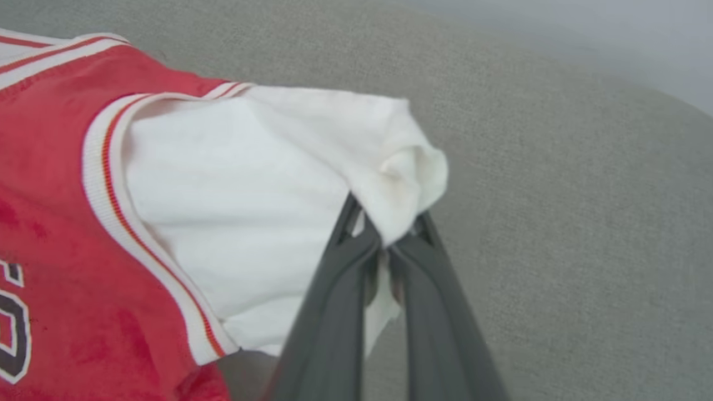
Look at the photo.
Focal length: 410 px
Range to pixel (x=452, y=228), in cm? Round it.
Around 29 cm
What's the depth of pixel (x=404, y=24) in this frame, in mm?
Around 368 mm
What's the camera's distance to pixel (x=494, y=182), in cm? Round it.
Around 31 cm
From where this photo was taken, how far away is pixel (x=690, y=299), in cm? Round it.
Around 30 cm
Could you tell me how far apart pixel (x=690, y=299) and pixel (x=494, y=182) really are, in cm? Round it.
Around 17 cm
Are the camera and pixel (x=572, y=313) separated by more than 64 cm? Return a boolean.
False
